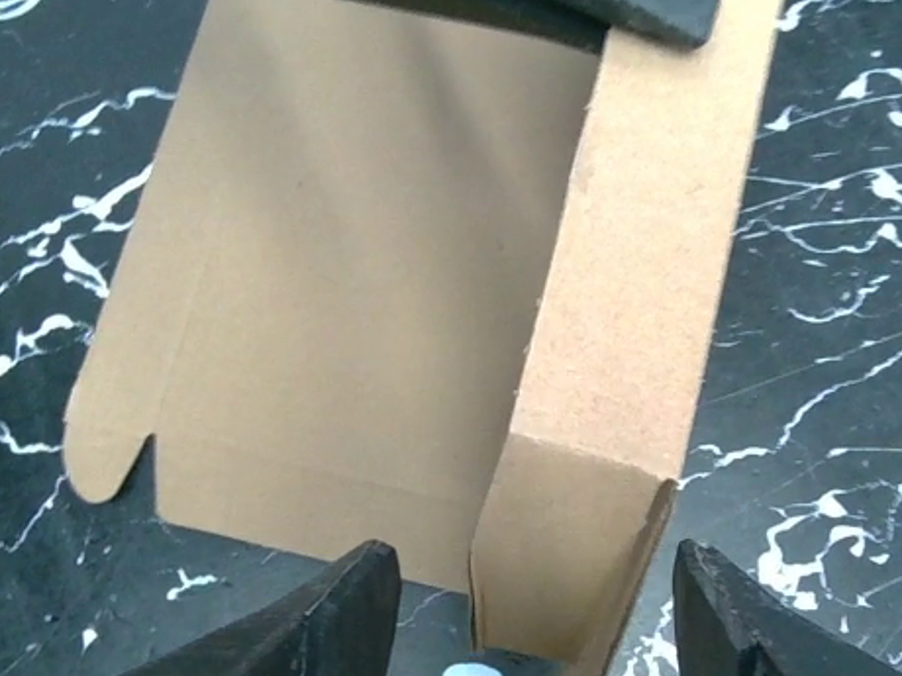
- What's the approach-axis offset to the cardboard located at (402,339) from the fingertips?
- 13.8 centimeters from the fingertips.
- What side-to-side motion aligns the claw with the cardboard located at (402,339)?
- 4.9 centimeters left or so.
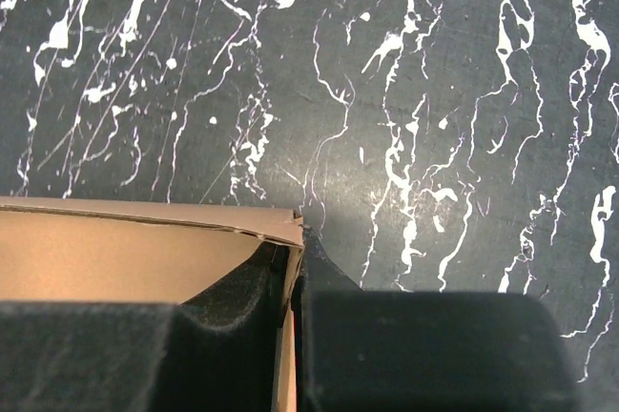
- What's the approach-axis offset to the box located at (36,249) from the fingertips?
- 5.7 centimeters from the fingertips.
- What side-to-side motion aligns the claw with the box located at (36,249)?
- 16.6 centimeters left or so.
